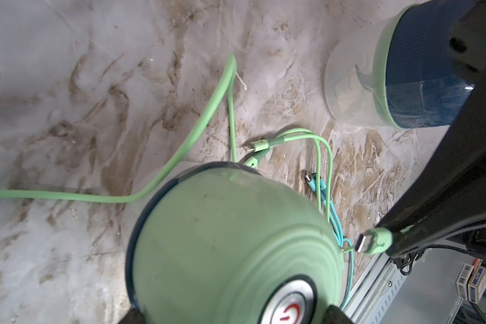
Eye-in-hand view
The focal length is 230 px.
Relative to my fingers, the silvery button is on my right.
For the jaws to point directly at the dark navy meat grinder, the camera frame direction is up.
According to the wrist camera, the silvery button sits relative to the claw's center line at 1.6 cm up.
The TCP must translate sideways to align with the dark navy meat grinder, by 12.6 cm to the right.
